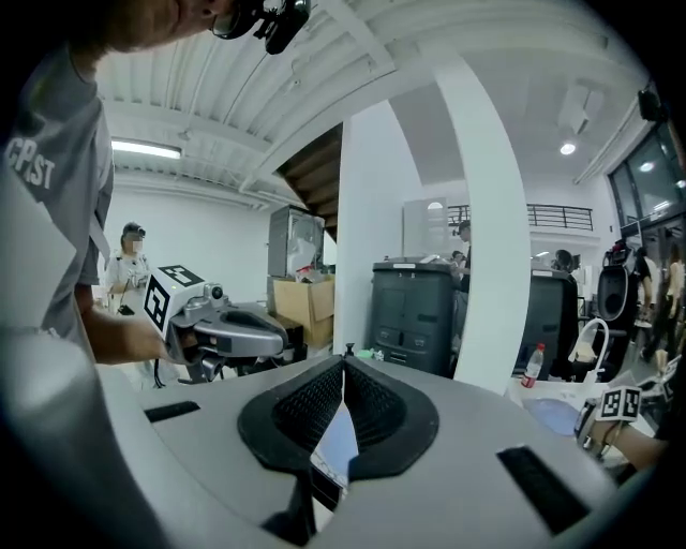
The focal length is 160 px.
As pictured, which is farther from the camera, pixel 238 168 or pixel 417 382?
pixel 238 168

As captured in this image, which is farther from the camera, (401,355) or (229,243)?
(229,243)

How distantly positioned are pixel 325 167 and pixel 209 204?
7.411 ft

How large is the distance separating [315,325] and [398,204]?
67.52 inches

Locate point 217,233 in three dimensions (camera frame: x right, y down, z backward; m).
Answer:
(-2.360, -0.777, -2.497)

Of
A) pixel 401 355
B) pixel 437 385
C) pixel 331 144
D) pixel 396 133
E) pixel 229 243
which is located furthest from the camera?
pixel 229 243

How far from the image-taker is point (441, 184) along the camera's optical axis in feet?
11.081

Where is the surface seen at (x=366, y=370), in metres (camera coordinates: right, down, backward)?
(0.013, 0.056, -0.086)

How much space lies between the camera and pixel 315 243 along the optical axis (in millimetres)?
2004

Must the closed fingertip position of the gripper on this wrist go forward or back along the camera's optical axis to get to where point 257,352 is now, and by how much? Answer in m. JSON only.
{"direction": "forward", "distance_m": 0.051}

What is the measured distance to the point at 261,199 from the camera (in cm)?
272.2

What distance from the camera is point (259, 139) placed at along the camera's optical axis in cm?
150.9

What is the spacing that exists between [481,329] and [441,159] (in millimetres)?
3729

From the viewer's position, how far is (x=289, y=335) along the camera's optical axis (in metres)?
1.020

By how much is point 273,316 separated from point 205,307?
1.159 metres

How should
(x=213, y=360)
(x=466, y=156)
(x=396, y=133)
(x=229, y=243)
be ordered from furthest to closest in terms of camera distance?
(x=229, y=243) → (x=396, y=133) → (x=466, y=156) → (x=213, y=360)

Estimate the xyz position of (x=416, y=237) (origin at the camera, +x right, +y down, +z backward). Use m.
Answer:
(0.889, -0.465, -1.876)

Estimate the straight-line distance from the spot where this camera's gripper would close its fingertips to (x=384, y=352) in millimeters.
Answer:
1049

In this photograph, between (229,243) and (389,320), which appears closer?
(389,320)

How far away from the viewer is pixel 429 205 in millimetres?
1765

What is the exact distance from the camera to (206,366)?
6.05 inches

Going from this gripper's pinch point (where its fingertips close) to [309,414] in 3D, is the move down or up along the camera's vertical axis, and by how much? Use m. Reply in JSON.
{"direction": "down", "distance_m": 0.022}

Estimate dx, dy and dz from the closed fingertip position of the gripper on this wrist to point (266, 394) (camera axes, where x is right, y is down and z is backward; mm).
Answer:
(-26, -3, 51)

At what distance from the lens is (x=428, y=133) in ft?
6.966

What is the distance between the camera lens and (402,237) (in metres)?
1.986

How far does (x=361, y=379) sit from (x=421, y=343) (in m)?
0.973

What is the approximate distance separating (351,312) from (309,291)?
0.370m
